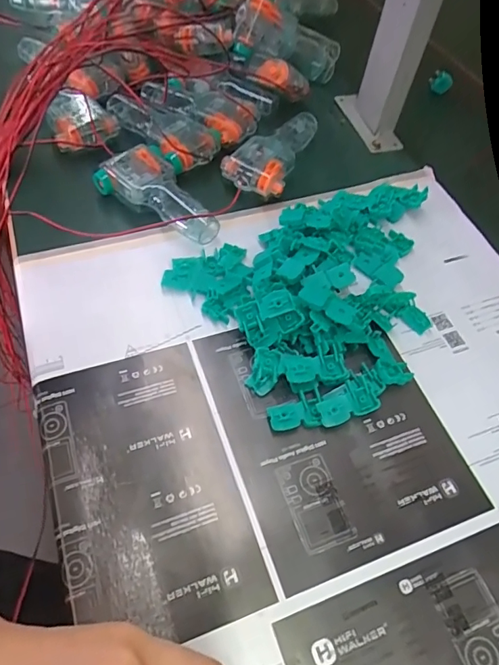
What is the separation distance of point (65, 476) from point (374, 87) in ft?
1.505

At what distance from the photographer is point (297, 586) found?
0.909 feet

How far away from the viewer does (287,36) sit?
510 millimetres

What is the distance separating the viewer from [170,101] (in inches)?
19.55

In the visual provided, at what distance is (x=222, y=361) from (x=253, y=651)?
0.179m

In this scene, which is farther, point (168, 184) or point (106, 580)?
point (168, 184)

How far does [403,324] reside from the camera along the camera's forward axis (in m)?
0.380

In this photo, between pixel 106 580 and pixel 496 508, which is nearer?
pixel 106 580

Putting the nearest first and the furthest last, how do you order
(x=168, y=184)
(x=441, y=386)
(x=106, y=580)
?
(x=106, y=580)
(x=441, y=386)
(x=168, y=184)

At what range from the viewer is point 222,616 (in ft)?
0.874

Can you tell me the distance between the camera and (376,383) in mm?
343

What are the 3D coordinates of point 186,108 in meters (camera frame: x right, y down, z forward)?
(-0.064, -0.227, 0.488)

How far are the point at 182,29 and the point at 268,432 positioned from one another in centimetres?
43.6

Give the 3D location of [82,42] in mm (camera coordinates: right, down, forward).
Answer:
(-149, -259, 431)

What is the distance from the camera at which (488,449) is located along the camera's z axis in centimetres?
33.1

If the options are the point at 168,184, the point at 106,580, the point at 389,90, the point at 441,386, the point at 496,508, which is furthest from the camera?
the point at 389,90

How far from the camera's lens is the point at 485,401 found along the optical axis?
0.350 meters

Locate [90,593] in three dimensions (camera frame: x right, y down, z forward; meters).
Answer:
(-0.088, 0.145, 0.268)

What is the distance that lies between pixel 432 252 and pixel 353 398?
0.578 ft

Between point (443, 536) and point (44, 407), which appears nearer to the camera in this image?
point (443, 536)

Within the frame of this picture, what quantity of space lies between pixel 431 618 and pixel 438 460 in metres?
0.095

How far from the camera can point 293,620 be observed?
0.267 m

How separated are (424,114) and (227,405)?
1.703 ft
